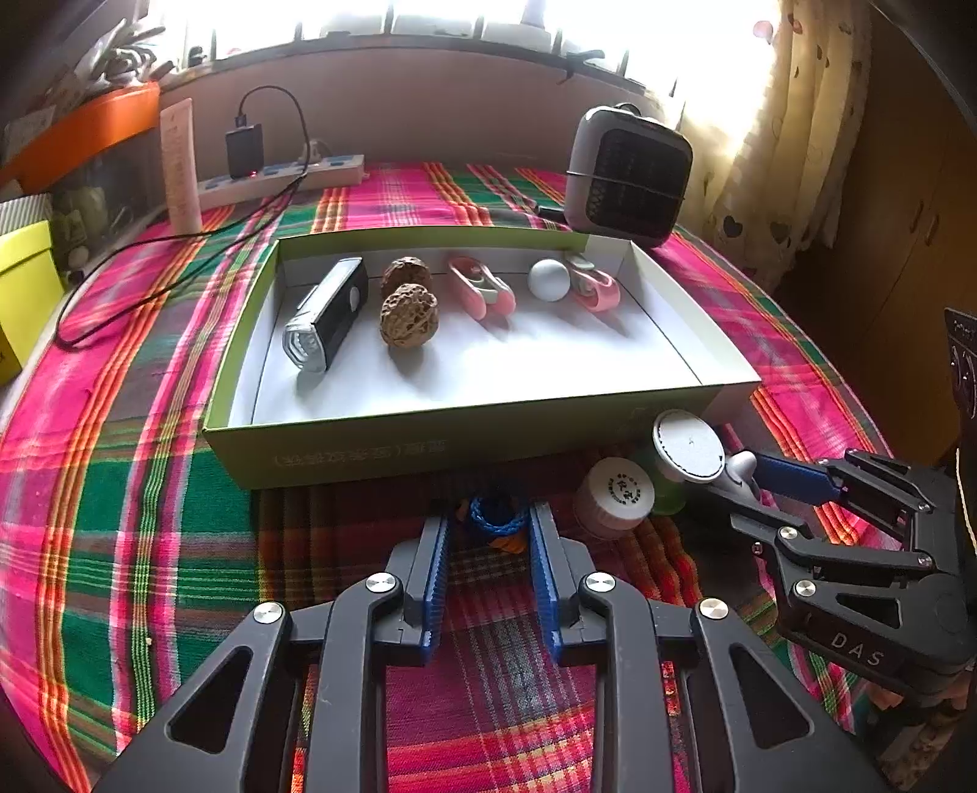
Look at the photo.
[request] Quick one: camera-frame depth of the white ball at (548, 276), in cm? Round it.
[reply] 21 cm
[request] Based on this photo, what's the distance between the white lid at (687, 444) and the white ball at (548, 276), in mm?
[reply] 133 mm
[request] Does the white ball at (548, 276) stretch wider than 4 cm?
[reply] No
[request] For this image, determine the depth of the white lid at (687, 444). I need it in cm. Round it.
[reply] 13 cm
